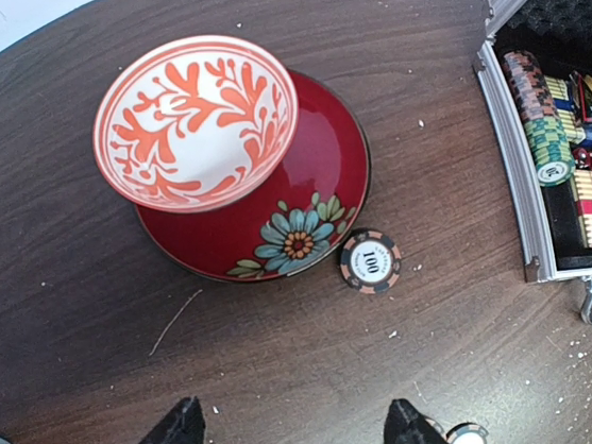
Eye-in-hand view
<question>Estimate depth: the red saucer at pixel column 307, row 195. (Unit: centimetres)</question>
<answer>about 23.1 cm</answer>
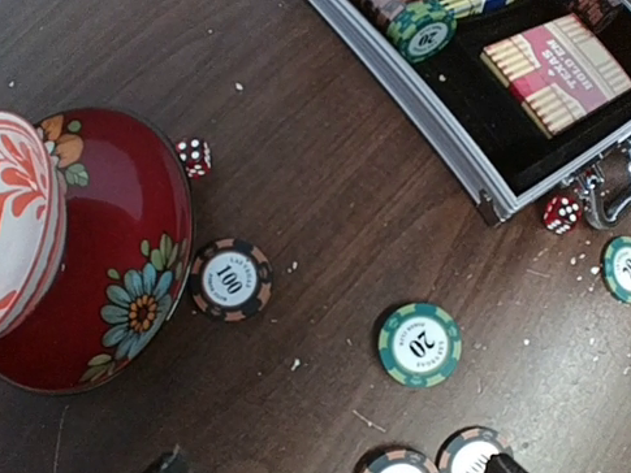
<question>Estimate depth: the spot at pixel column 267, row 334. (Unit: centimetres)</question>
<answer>about 20.5 cm</answer>
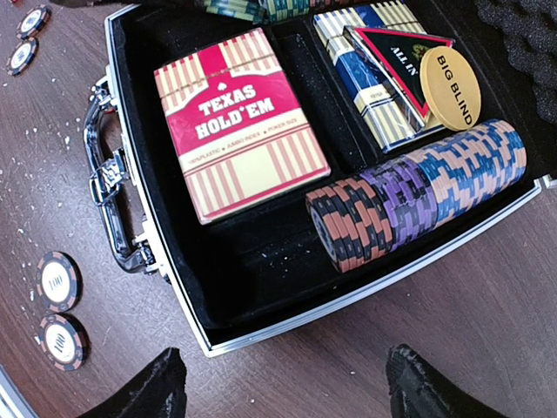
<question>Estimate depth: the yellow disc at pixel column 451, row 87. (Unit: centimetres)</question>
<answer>about 12.9 cm</answer>
